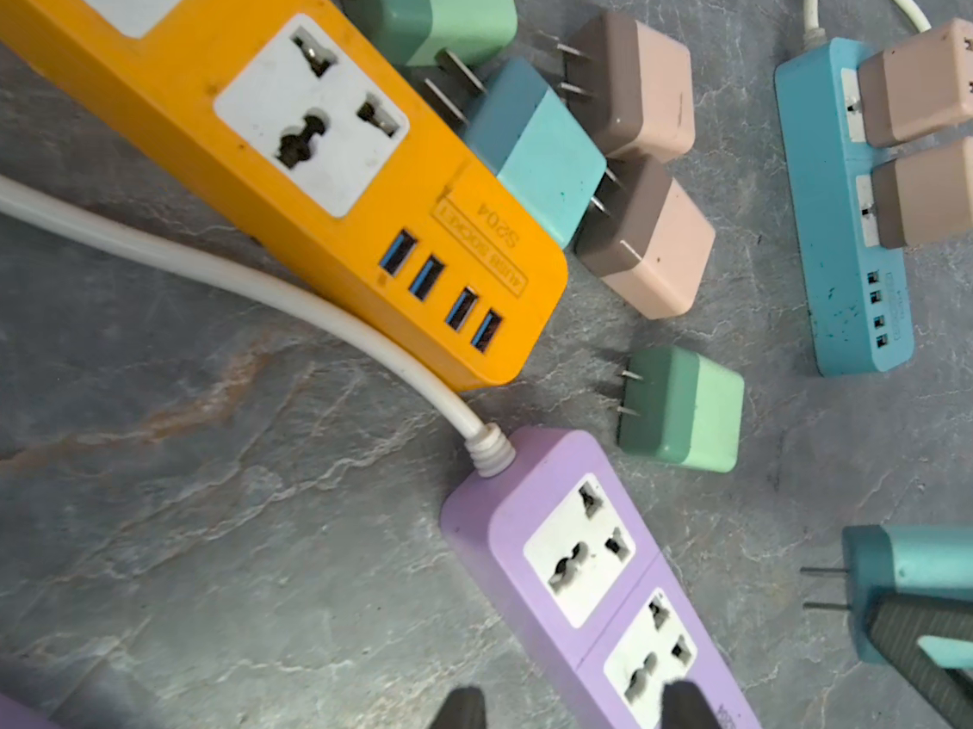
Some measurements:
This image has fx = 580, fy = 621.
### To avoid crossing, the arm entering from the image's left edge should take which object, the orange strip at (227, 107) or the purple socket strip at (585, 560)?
the orange strip

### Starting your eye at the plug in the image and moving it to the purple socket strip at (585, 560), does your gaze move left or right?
left

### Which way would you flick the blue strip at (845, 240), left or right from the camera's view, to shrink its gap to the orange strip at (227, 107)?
left

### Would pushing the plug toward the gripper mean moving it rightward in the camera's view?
no

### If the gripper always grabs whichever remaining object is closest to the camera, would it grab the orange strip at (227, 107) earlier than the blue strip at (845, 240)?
yes

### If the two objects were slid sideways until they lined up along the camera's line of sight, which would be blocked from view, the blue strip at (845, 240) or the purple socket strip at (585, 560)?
the blue strip

